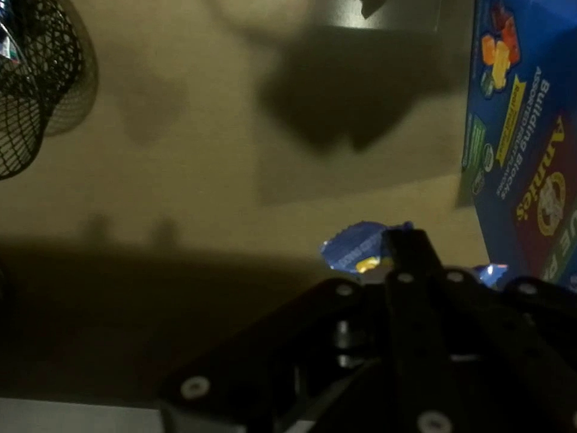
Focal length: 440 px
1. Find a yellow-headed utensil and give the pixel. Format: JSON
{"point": null}
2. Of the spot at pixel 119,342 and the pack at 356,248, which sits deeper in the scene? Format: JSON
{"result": "spot at pixel 119,342"}
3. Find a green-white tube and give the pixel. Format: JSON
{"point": null}
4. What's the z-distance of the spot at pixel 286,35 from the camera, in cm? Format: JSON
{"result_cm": 36.2}
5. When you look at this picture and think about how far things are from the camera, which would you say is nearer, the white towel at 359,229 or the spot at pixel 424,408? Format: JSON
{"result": null}
